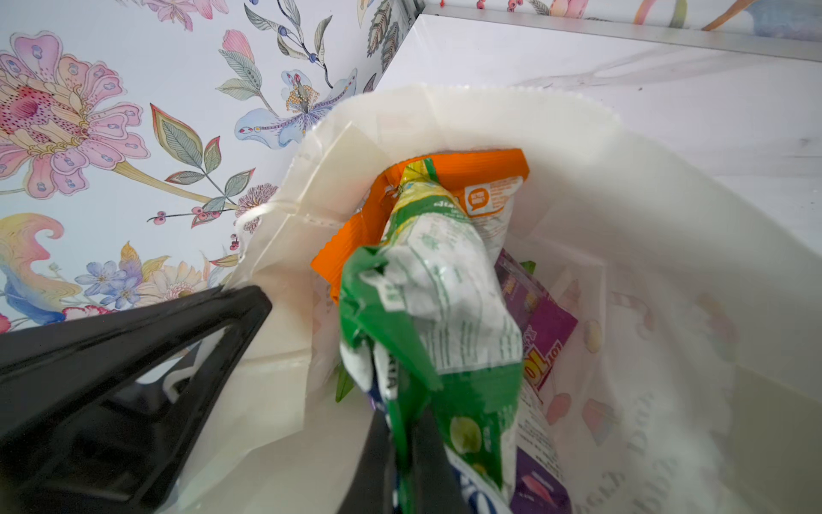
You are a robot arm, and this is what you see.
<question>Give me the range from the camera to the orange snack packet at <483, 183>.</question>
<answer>About 5.1 inches</answer>
